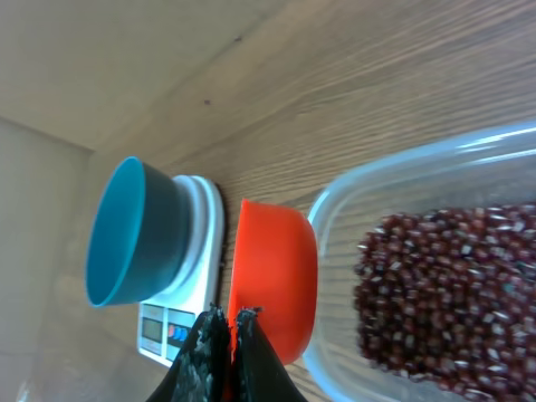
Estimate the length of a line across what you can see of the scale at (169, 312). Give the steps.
Actual span ≈ 21.5 cm
Opposite edges: (160, 363), (209, 181)
Span in pixels = sqrt((209 - 160)^2 + (363 - 181)^2) = 188 px
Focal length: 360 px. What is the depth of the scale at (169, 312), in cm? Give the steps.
Distance from the camera = focal length * actual span / span in pixels = 360 * 21.5 / 188 = 41.2 cm
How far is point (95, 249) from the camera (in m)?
0.46
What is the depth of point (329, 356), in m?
0.26
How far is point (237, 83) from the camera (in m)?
0.48
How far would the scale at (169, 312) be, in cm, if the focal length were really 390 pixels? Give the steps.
Distance from the camera = focal length * actual span / span in pixels = 390 * 21.5 / 188 = 44.6 cm
